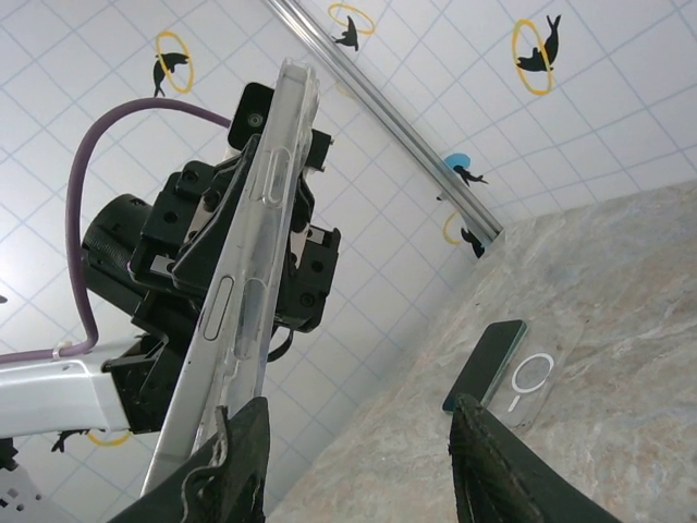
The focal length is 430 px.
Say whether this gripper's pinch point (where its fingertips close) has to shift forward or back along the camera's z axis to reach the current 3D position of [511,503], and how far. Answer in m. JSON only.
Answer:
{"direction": "back", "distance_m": 0.034}

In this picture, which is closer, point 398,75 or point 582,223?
point 582,223

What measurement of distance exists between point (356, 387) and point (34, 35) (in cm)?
82.8

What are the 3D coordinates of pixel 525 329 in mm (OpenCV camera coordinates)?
(222, 87, 546)

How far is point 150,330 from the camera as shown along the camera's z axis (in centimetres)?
29.7

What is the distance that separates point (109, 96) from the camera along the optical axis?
72.9 cm

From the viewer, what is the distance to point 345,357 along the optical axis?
82.1 cm

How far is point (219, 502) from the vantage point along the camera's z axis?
0.063 m

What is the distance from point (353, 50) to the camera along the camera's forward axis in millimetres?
809

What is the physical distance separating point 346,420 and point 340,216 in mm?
392

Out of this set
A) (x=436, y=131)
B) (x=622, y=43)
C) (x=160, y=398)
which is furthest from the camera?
(x=436, y=131)

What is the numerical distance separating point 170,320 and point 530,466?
0.279m

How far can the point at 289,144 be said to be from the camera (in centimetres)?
15.3

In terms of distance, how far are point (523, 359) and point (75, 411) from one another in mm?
453

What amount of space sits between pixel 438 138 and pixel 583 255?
1.240ft

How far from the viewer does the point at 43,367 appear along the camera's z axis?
1.031 ft

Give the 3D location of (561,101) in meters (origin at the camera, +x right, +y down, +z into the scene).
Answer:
(0.290, -0.223, 0.588)

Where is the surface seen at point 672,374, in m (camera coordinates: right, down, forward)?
(0.265, 0.093, 0.349)

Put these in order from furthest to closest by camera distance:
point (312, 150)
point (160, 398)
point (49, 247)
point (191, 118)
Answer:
point (191, 118), point (49, 247), point (160, 398), point (312, 150)

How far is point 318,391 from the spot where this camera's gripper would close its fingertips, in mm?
739

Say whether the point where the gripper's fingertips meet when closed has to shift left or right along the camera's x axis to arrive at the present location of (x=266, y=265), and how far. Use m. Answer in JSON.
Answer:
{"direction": "left", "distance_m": 0.031}

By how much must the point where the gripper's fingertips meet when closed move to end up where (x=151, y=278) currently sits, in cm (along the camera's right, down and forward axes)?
(-10.5, -2.6, 12.3)

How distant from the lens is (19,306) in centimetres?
67.0

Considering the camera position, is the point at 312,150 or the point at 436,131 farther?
the point at 436,131

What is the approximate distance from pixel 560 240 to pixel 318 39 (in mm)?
578

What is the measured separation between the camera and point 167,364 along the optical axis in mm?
286
